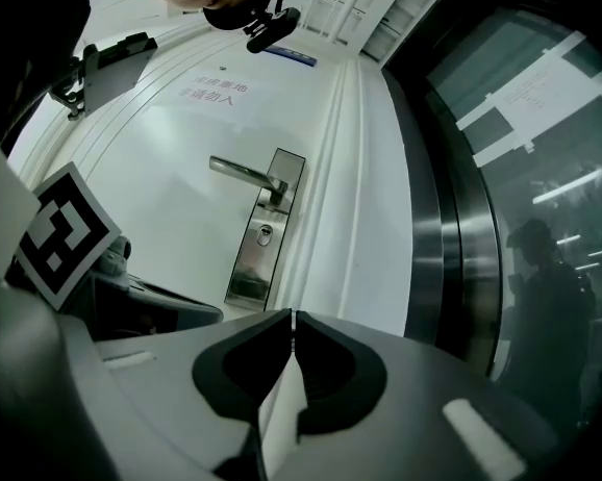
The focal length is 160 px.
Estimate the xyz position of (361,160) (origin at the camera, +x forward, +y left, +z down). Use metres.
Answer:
(0.314, -0.137, -0.179)

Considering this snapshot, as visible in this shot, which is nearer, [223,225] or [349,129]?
[223,225]

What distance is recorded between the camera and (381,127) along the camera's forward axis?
422 mm

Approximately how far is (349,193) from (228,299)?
0.29m

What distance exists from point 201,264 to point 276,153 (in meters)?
0.27

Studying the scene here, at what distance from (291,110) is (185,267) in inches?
18.04

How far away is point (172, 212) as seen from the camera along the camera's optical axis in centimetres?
23.3

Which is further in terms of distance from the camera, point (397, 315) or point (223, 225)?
point (397, 315)

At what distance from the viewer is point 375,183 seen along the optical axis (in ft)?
1.11

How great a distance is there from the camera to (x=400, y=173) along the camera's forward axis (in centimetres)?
39.5

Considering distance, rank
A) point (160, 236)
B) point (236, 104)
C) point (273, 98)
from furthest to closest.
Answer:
point (273, 98), point (236, 104), point (160, 236)

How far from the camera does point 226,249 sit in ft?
0.83

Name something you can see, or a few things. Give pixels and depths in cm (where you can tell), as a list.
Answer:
- steel lock plate (264,232): 26.5 cm
- paper notice (210,91)

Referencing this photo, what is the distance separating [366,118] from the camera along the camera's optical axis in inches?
14.78

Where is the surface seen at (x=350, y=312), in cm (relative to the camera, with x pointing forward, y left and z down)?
(24.1, -8.1, 12.0)

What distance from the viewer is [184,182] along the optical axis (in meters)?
0.25

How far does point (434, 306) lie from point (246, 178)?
1.450 feet

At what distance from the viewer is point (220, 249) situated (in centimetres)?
25.1
